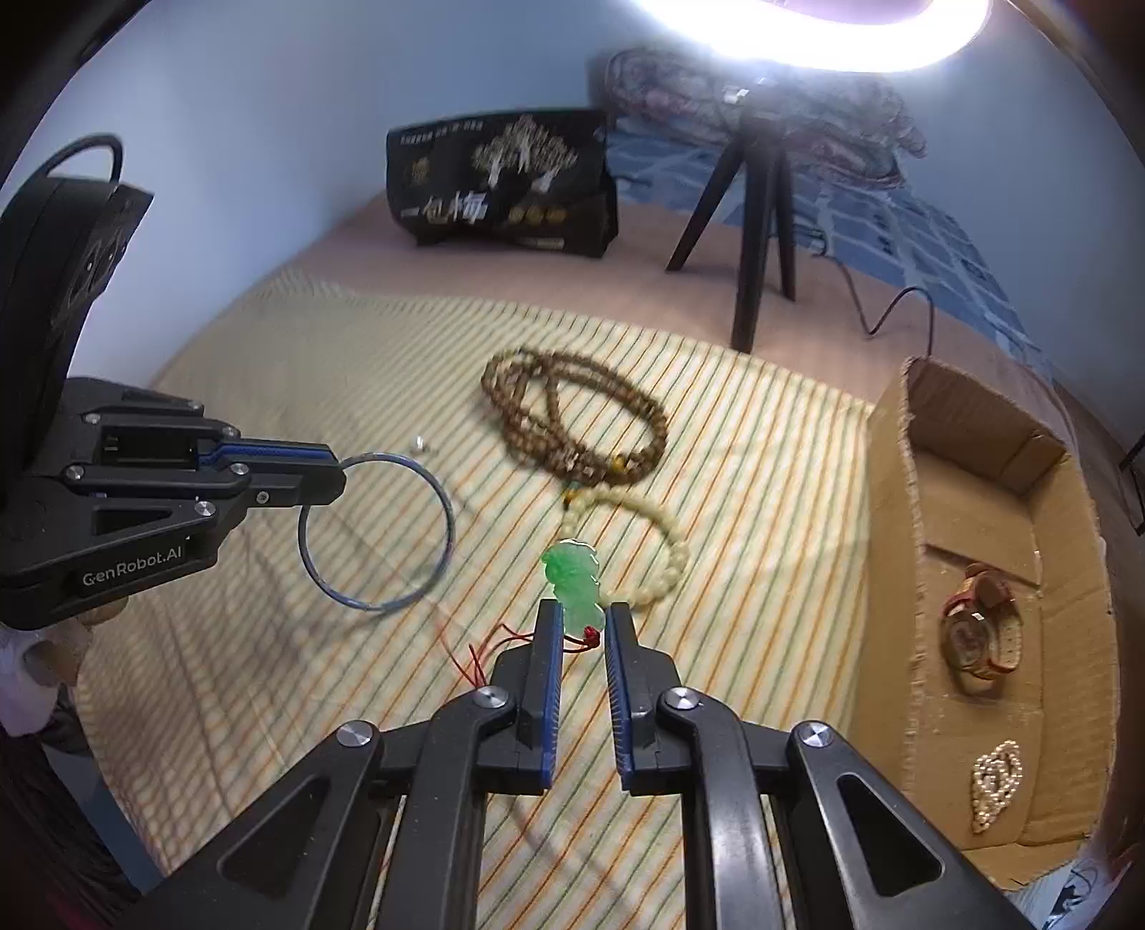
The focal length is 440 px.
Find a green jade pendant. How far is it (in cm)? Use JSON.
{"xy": [570, 563], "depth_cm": 13.1}
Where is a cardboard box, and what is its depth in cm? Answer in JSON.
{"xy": [928, 463], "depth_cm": 21.5}
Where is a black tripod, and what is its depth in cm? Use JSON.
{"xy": [757, 147], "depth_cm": 20.5}
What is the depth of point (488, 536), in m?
0.207
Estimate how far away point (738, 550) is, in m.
0.197
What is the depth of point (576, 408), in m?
0.253
